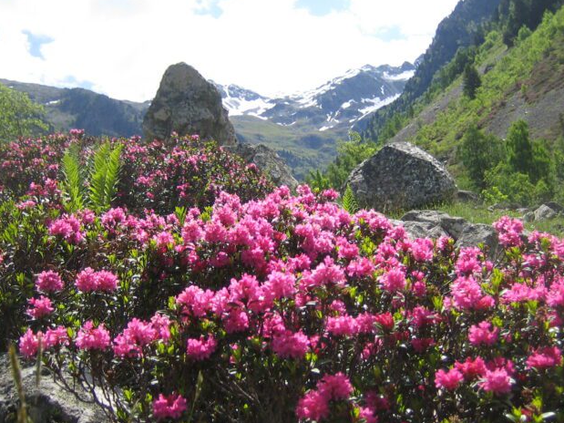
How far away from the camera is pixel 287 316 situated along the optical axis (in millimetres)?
2622

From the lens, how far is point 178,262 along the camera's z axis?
3.61 meters

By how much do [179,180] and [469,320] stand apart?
7203 mm

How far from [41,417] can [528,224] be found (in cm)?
1233

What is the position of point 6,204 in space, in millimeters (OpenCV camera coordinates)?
(-3885, -99, 6331)

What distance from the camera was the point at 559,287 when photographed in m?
2.58

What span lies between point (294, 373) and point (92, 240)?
2602 mm

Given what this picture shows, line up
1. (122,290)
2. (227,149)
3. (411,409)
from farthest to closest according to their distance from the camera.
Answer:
1. (227,149)
2. (122,290)
3. (411,409)

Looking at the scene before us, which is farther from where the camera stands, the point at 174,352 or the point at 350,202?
the point at 350,202

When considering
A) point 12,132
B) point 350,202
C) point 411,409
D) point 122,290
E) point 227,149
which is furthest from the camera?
point 12,132

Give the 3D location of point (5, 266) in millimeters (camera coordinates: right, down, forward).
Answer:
(-2365, 474, 3847)

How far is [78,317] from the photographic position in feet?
11.5

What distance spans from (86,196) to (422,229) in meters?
5.90

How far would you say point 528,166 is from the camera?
137 feet

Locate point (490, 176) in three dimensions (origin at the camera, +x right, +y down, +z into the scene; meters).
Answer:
(22.22, -3.73, 43.30)

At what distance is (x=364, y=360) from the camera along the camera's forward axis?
2.75 metres

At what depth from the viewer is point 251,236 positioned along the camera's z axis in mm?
3401

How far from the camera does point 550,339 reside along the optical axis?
2.52 metres

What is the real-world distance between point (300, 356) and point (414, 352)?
0.86m

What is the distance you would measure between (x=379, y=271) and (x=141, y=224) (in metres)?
2.80

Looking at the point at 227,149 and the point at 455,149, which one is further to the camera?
the point at 455,149

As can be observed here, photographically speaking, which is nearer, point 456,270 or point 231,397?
point 231,397

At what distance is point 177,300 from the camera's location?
2.72 m
